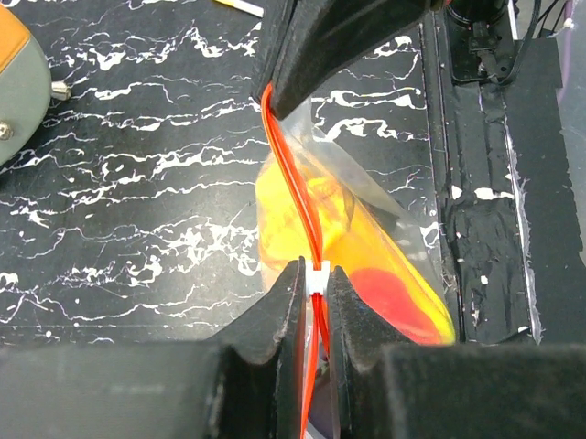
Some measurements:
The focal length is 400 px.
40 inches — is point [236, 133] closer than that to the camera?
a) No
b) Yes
b) Yes
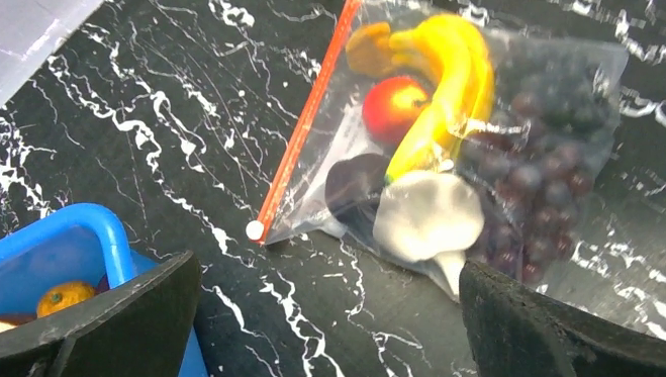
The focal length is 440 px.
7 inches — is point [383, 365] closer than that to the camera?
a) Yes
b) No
b) No
